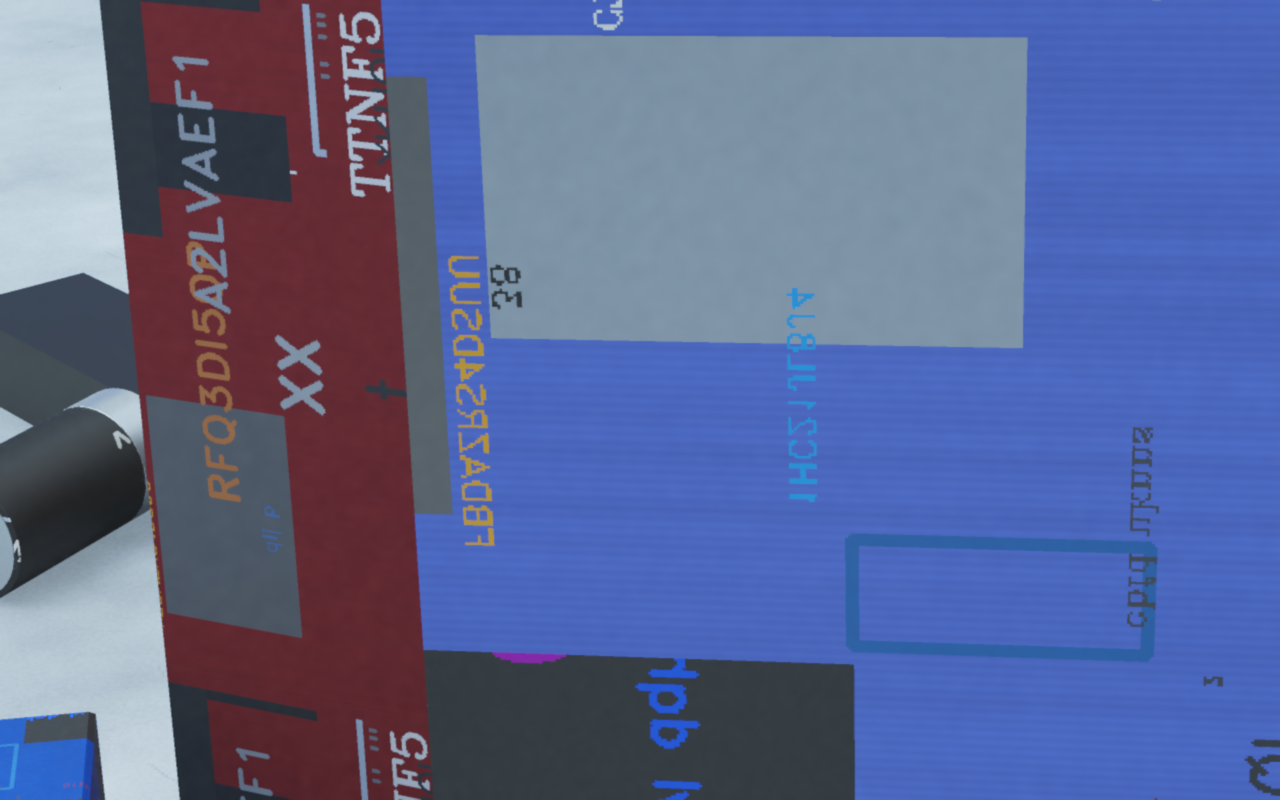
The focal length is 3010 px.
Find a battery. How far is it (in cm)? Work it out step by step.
Pixel: (70, 484)
Endpoints: (29, 428), (95, 540)
Span in the image = √((95 - 29)² + (540 - 428)²) = 130 px
True span ≈ 2.5 cm
Distance = focal length × true span / span in the image = 3010 × 2.5 / 130 = 57.9 cm
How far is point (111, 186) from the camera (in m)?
0.82
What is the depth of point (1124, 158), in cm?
17.5
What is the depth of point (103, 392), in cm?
60.8
